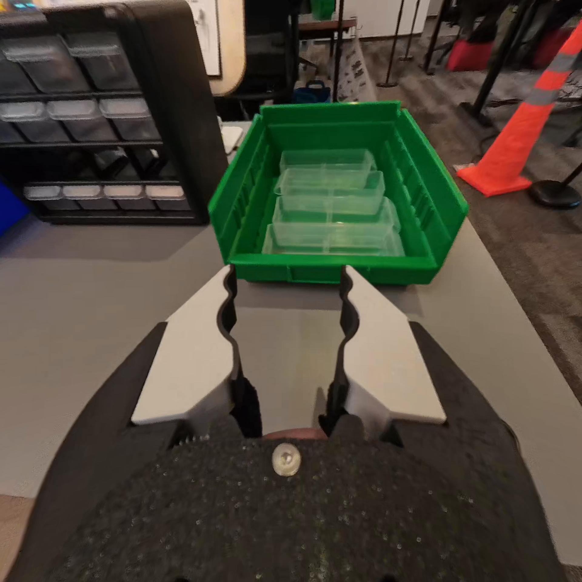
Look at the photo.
Which is at less depth: point (112, 174) or point (493, 25)? Should be point (112, 174).
0.1 metres — is point (59, 91) closer than that to the camera? (yes/no) no
Work out how far point (158, 71) is from the camera's viewpoint. A rough figure will do. 0.23 metres, roughly.
What is the distance between the camera and point (383, 223)? A rough figure will do. The camera is 0.31 metres from point (383, 223).
Depth estimate for point (495, 432), please. A rough figure will do. Around 0.06 metres.
How far is point (158, 71) away from point (112, 174)? A rough figure will do. That's roughly 0.16 metres.
Is point (382, 499) out past 0.1 metres from the camera? (yes/no) no
